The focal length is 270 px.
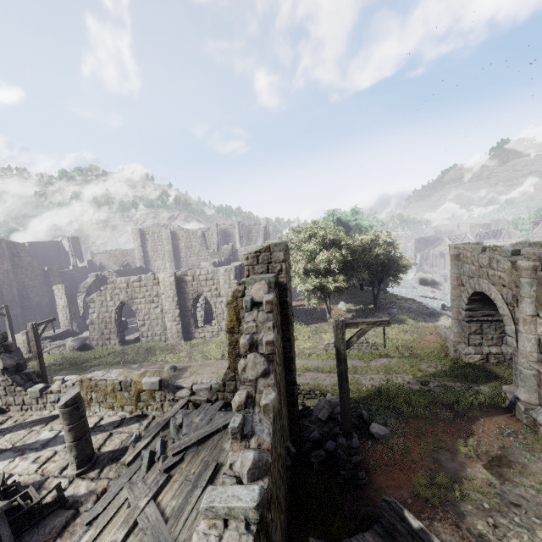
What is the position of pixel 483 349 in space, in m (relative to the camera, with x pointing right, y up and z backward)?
(10.96, -4.03, -13.95)

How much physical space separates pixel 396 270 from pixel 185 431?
86.9 ft

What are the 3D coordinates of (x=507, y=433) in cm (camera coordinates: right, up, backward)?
(786, -539, -900)

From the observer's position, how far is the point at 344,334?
24.7ft

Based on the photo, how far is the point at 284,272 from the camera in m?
8.39

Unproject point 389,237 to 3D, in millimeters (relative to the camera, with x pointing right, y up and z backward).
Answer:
(12362, 3476, -28156)

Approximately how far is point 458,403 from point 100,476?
12596 mm

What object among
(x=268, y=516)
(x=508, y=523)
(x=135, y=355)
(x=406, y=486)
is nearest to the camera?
(x=268, y=516)

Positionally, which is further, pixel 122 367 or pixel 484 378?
pixel 122 367

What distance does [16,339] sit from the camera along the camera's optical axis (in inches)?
941

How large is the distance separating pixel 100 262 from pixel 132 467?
43.5 m

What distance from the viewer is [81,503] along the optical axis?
655 centimetres

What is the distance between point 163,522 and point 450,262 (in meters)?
16.2

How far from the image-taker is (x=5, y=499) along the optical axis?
6.82m

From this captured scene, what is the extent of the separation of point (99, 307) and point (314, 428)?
2094 cm

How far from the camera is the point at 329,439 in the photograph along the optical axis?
9344 millimetres

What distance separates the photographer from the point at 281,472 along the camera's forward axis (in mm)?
5992

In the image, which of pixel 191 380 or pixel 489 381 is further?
pixel 191 380

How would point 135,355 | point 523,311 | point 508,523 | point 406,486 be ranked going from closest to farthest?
1. point 508,523
2. point 406,486
3. point 523,311
4. point 135,355

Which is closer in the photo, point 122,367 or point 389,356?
point 389,356

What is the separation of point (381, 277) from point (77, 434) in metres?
28.3

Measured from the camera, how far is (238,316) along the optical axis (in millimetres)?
8992

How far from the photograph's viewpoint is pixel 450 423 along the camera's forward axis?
31.7 ft
